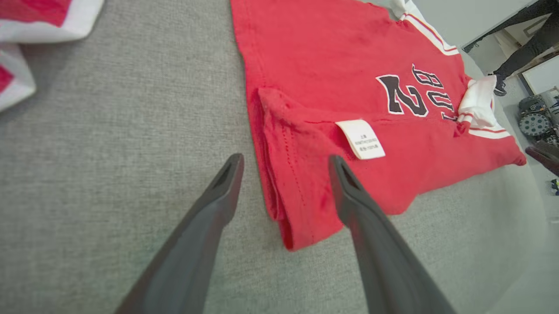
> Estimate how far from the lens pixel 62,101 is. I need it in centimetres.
9.7 cm
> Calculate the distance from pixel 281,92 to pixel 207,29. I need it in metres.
0.070 m
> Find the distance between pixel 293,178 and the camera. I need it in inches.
5.1 in
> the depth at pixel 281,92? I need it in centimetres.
14.1 cm
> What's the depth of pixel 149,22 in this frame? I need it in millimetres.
130 mm
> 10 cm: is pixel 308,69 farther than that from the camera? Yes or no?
yes
